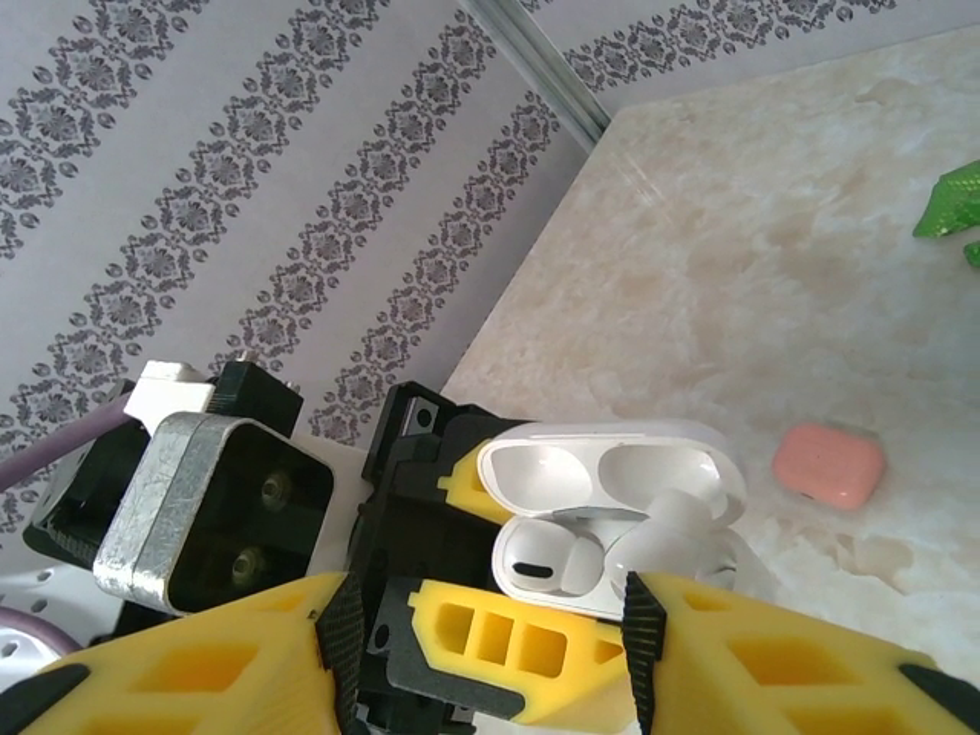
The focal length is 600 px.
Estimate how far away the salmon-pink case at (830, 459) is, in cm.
36.9
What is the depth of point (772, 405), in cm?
42.7
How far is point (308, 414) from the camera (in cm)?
73.8
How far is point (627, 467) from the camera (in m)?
0.122
